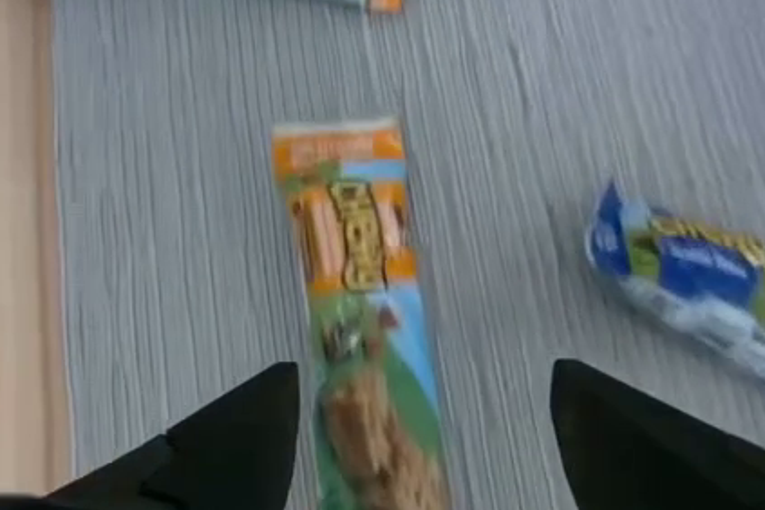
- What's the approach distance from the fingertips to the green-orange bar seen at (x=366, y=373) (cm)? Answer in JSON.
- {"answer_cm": 4.1}
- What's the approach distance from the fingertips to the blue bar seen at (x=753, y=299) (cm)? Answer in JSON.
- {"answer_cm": 4.4}
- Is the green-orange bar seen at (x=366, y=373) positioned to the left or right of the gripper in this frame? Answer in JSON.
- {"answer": "left"}
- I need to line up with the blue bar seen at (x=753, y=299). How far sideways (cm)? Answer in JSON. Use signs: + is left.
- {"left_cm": -8.7}
